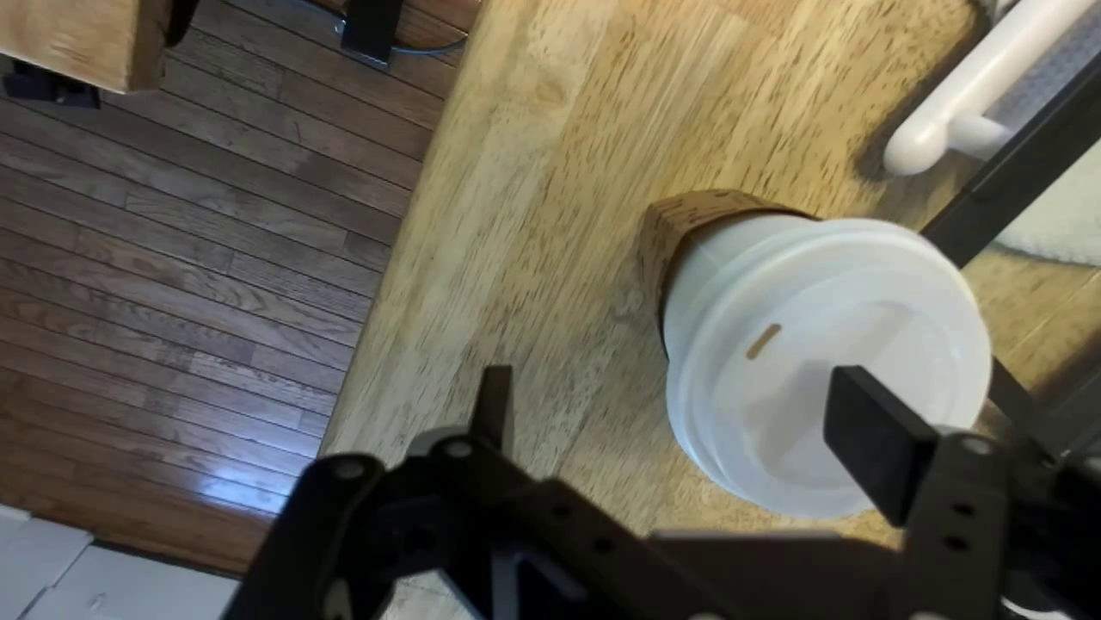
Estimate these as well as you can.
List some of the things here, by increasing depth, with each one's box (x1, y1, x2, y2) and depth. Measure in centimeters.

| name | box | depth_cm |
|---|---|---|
| white lidded coffee cup | [662, 214, 991, 518] | 15.2 |
| wooden furniture piece | [323, 0, 1101, 541] | 24.9 |
| white cloth | [980, 0, 1101, 266] | 25.5 |
| wooden furniture piece | [0, 0, 172, 93] | 27.4 |

